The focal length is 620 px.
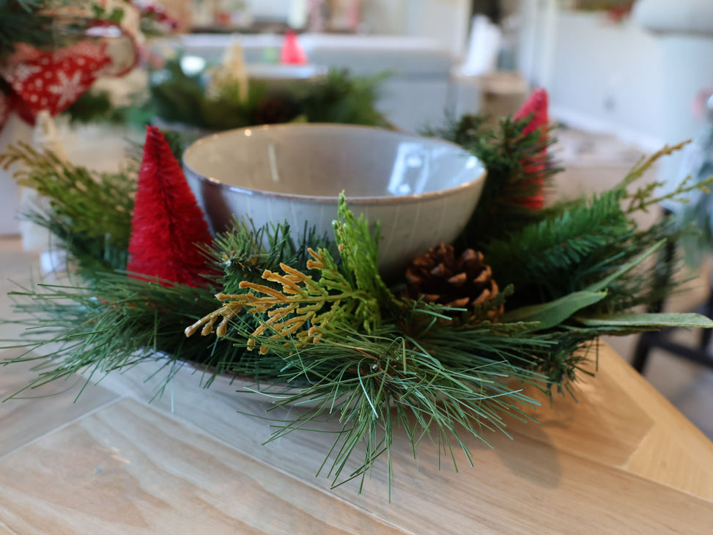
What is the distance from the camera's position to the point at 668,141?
101 centimetres

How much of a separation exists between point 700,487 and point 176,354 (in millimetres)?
252

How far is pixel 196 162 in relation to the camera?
1.23ft

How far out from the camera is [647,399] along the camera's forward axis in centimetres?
36

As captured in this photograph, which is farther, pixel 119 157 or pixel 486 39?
pixel 486 39

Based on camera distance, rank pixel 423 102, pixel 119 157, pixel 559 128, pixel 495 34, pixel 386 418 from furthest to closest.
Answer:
pixel 495 34 > pixel 423 102 > pixel 119 157 > pixel 559 128 > pixel 386 418

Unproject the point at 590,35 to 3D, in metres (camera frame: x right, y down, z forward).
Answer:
(1.67, -1.65, 4.43)

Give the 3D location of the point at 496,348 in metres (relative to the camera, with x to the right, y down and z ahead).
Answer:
(0.07, 0.04, 0.29)

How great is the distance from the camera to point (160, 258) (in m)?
0.32

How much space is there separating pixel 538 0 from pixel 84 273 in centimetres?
579

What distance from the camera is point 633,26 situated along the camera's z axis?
13.0 feet

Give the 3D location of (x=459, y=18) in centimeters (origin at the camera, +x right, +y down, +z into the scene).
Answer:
(86, -207, 518)

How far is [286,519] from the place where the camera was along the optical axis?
9.9 inches

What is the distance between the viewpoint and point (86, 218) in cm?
37

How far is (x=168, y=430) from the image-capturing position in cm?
30

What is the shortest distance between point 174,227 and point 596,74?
4.69 meters

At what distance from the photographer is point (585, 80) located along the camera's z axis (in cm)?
457

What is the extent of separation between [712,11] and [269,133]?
0.72 m

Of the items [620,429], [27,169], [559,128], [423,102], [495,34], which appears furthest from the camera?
[495,34]

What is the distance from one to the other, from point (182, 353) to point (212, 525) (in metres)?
0.08

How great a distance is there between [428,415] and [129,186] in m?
0.26

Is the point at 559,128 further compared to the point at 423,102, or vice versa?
the point at 423,102

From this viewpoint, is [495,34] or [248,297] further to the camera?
[495,34]
